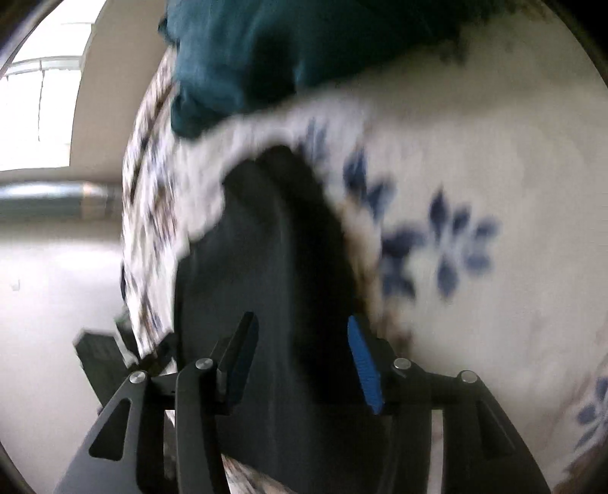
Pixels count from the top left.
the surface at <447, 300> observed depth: 12cm
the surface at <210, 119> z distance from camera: 25cm
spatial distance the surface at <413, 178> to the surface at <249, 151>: 18cm
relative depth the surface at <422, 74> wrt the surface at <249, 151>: -12cm
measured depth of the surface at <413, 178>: 13cm
